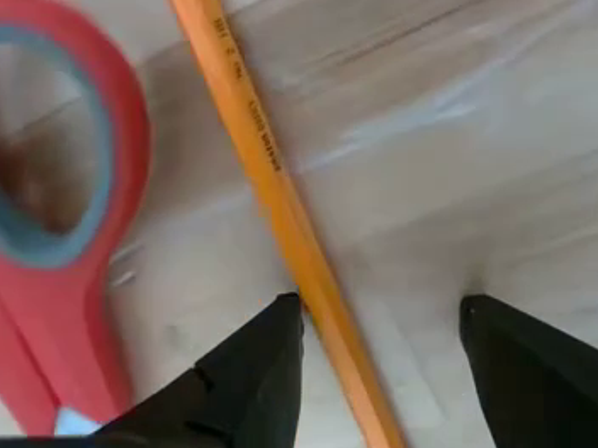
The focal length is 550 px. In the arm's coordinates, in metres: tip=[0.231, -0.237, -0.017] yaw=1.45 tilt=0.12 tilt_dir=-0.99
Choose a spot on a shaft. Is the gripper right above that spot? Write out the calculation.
Shaft: at (313, 304)
Spot straight below the gripper: (381, 311)
Offset right in the image ≈ -0.013 m
Offset up in the image ≈ 0.006 m
Image right, in the arm's axes = (cos(yaw), sin(yaw)) = (cos(1.45), sin(1.45)) = (0.121, 0.993)
Image up, in the arm's axes = (-sin(yaw), cos(yaw)) = (-0.993, 0.121)
Move = offset right × image right + offset up × image up = -0.013 × (0.121, 0.993) + 0.006 × (-0.993, 0.121) = (-0.008, -0.012) m
Goal = tip + move = (0.231, -0.237) + (-0.008, -0.012) = (0.223, -0.249) m
Length of the move = √((-0.008)² + (-0.012)²) = 0.014 m
Lined up (within 0.02 m)? 0.014 < 0.02, so yes
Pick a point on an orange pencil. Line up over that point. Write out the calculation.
Orange pencil: at (242, 126)
Spot straight below the gripper: (381, 311)
Offset right in the image ≈ -0.024 m
Offset up in the image ≈ 0.038 m
Image right, in the arm's axes = (cos(yaw), sin(yaw)) = (cos(1.45), sin(1.45)) = (0.121, 0.993)
Image up, in the arm's axes = (-sin(yaw), cos(yaw)) = (-0.993, 0.121)
Move = offset right × image right + offset up × image up = -0.024 × (0.121, 0.993) + 0.038 × (-0.993, 0.121) = (-0.041, -0.019) m
Goal = tip + move = (0.231, -0.237) + (-0.041, -0.019) = (0.190, -0.256) m
Length of the move = √((-0.041)² + (-0.019)²) = 0.045 m
Lined up to begin with (within 0.02 m)? 0.045 ≥ 0.02, so no
